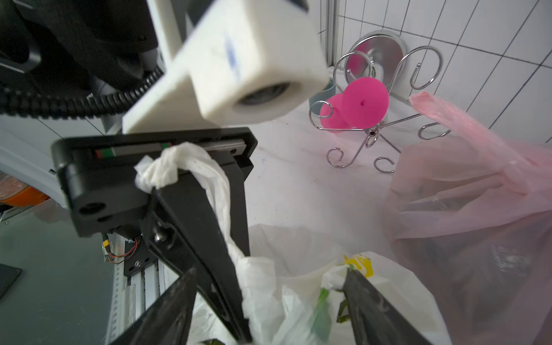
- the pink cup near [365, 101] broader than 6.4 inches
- Nope.
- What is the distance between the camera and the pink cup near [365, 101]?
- 12.6 inches.
